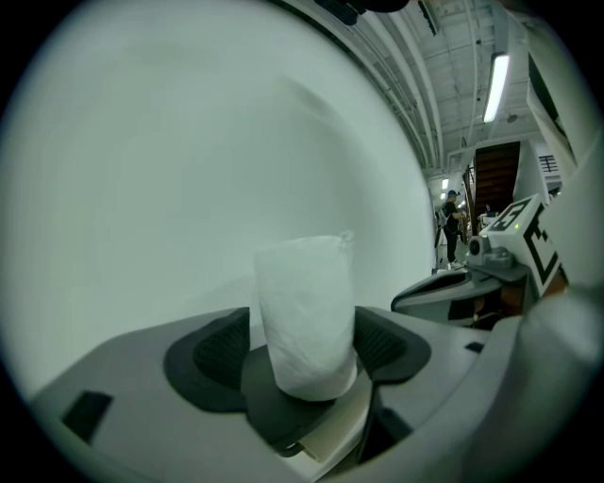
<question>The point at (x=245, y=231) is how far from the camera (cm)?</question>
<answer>13.2 centimetres.</answer>
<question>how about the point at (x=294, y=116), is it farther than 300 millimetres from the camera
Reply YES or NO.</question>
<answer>NO</answer>
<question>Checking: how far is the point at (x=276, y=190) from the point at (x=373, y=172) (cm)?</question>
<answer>My estimate is 33.6 centimetres.</answer>
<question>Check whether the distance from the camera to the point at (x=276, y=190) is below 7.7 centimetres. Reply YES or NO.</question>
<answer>NO</answer>
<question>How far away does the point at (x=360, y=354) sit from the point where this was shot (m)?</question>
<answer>0.069 metres, roughly.</answer>
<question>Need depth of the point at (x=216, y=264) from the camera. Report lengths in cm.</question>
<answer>It's roughly 11.3 centimetres from the lens.</answer>
